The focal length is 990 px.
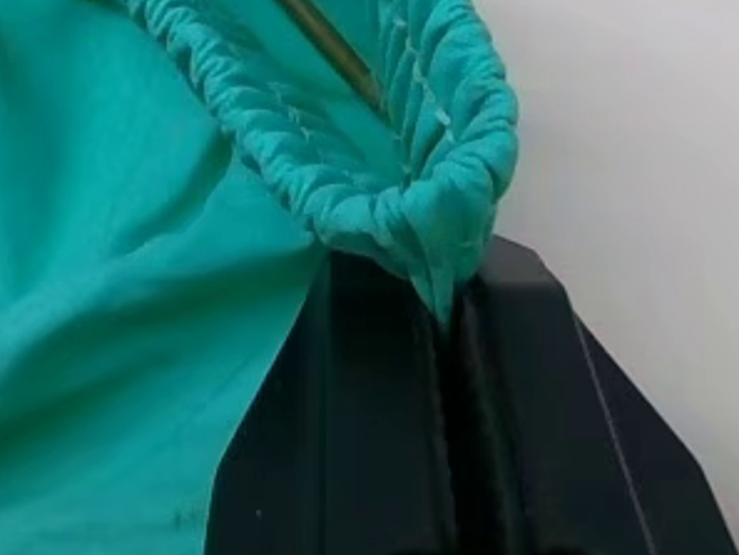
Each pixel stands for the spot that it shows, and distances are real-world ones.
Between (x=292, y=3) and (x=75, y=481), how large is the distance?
60mm

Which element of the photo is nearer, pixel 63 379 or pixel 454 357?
pixel 454 357

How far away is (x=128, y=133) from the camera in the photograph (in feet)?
0.414

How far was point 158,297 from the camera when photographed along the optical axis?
0.108 m

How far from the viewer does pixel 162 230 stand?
4.64 inches

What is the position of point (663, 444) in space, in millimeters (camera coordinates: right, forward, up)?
(20, 69, -11)

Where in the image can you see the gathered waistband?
(279, 100)

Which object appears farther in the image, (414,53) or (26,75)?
(26,75)

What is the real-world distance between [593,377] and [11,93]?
9.6 centimetres

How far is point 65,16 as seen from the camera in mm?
135

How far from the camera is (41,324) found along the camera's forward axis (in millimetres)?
110

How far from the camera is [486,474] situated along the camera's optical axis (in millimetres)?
68

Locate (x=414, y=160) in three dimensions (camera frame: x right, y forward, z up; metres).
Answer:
(0.004, 0.083, 0.010)

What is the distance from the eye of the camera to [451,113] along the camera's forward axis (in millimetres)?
78

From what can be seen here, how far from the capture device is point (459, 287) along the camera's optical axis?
75 mm
